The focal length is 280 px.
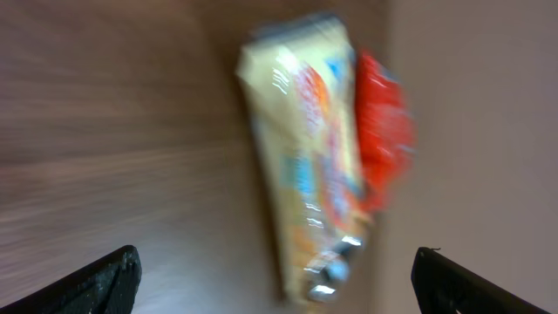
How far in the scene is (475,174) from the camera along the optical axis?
34.3 centimetres

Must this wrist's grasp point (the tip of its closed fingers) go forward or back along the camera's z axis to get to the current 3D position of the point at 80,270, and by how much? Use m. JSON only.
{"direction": "back", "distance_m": 0.023}

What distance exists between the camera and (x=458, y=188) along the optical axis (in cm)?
35.7

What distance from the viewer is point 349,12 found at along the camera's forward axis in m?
0.269

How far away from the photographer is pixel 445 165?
0.364 meters

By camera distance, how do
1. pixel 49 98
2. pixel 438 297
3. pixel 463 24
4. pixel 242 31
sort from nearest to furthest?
pixel 438 297 → pixel 49 98 → pixel 242 31 → pixel 463 24

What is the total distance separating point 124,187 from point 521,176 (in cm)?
39.3

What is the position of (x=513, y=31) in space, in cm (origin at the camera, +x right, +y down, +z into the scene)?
(25.9, -13.6, 30.6)

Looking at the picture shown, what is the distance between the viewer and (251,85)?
0.150 m

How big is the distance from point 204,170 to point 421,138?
0.324m

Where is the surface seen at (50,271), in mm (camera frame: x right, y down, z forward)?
(-86, 44, 107)

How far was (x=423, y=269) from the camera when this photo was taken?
8.8 cm

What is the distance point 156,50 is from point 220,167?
2.75 inches

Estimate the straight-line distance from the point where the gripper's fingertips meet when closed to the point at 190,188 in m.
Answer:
0.075

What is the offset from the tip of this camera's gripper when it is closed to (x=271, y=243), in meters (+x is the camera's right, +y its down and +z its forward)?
(-0.003, 0.031, 0.118)

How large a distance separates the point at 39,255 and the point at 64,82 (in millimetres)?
65

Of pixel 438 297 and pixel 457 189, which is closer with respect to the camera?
pixel 438 297

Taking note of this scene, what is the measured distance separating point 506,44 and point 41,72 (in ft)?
1.346

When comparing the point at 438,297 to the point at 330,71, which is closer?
the point at 438,297

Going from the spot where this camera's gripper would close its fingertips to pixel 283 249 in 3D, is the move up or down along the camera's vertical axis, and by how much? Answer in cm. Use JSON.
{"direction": "down", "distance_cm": 3.2}

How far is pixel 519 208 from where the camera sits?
0.319m

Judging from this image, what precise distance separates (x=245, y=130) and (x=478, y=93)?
307 millimetres

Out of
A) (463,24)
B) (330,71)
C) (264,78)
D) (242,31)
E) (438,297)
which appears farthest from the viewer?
(463,24)

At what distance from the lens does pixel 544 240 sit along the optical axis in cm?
30.7

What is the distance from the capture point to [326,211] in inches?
7.95

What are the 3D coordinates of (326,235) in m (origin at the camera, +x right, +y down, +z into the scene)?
(0.037, 0.058, 0.207)

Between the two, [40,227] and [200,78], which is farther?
[200,78]
